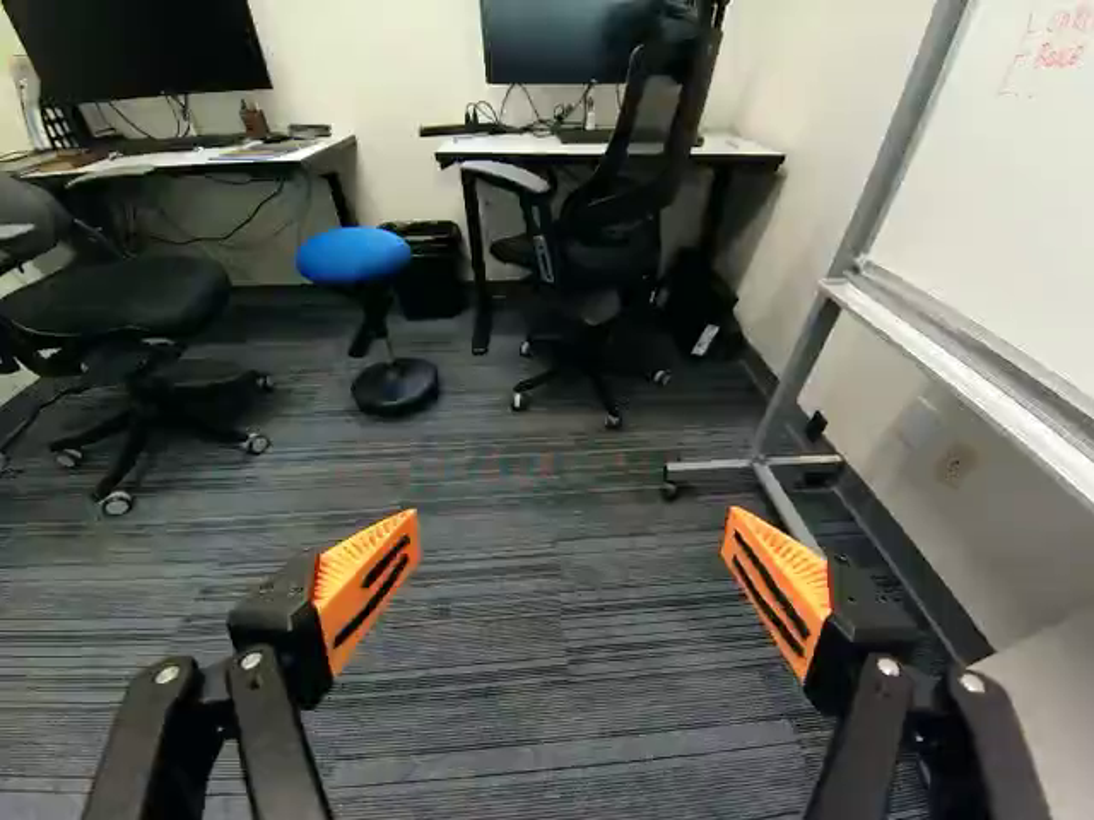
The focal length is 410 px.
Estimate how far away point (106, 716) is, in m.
0.794
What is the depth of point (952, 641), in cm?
90.5
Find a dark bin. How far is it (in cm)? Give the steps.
Position in the image: (431, 291)
Endpoints: (420, 223), (429, 318)
Apparent size = sqrt((429 - 420)**2 + (318 - 223)**2) = 95 px
Actual size ~ 44.3 cm
Distance from the camera = focal length * actual size / apparent size = 410 * 44.3 / 95 = 191.2 cm
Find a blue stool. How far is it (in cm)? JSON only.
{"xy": [354, 263], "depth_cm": 112.8}
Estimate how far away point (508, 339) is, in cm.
193.6
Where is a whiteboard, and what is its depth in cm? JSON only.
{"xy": [988, 217], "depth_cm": 55.6}
